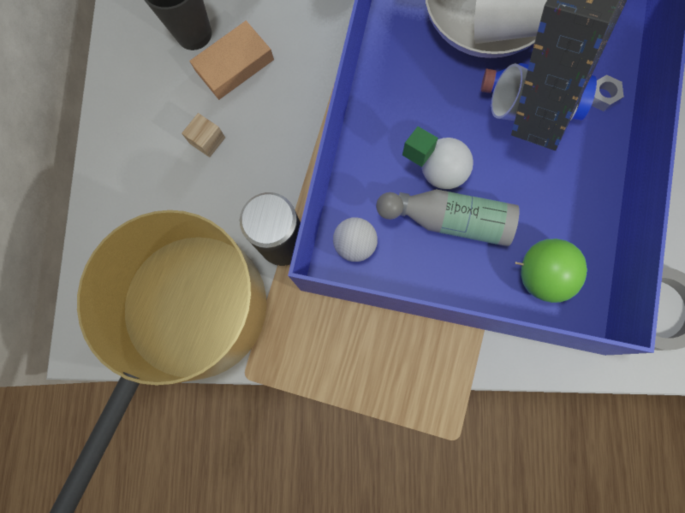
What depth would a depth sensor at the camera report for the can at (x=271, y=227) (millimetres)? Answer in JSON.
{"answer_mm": 617}
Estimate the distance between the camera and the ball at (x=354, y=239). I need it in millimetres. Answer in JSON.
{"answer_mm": 674}
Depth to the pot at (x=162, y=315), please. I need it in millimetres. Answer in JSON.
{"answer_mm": 721}
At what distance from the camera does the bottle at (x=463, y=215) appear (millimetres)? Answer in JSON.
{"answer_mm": 677}
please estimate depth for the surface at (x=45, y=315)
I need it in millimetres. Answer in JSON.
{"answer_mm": 790}
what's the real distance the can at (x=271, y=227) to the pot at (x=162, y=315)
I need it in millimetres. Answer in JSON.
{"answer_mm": 221}
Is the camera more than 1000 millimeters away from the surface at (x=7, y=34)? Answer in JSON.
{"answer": false}
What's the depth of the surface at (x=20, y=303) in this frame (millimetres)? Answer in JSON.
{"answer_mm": 733}
